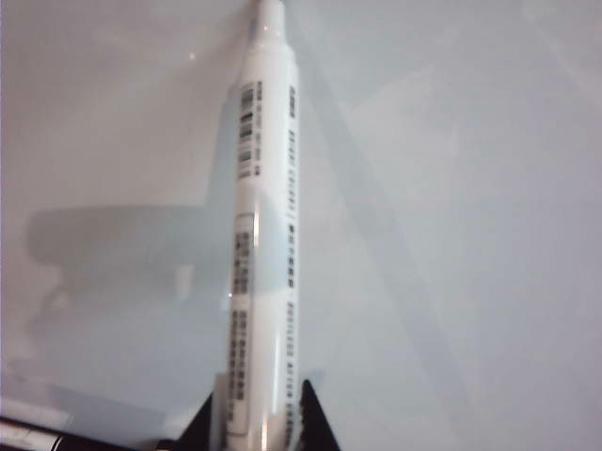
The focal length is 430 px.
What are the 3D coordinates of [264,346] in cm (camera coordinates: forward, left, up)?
(9.5, 0.9, -2.7)

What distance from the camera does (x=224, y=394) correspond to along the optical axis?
9.0cm

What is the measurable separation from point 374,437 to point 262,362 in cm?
21.9

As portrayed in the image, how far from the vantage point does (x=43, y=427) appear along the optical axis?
34.9 cm

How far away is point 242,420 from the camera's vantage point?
8.5 centimetres

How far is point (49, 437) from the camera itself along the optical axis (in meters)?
0.353

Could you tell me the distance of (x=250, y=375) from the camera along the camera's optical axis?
91mm

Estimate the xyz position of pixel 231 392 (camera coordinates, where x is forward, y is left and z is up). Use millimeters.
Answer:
(89, 15, -35)

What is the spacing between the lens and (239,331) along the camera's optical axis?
0.095 meters

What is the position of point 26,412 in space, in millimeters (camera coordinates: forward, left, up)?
(333, 218, -148)

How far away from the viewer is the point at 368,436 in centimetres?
27.8

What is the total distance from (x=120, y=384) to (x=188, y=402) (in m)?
0.046

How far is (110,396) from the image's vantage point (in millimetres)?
294

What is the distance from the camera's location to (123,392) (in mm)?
287
